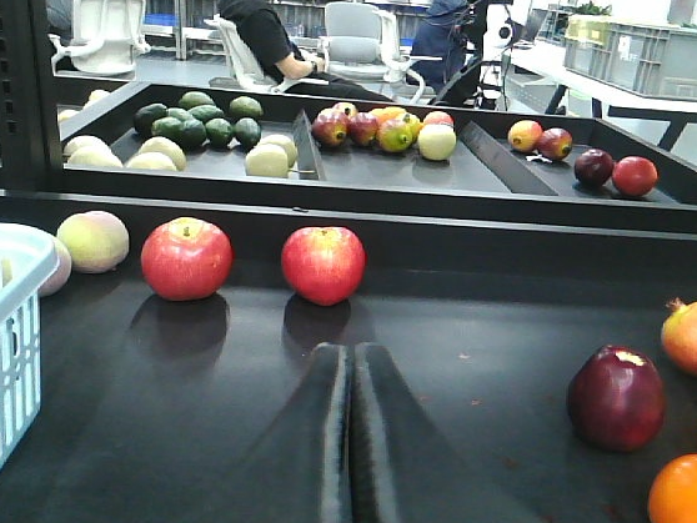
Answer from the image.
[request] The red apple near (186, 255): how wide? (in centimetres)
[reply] That'd be about 10 cm.
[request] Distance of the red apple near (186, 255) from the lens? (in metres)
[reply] The red apple near (186, 255) sits about 0.68 m away.
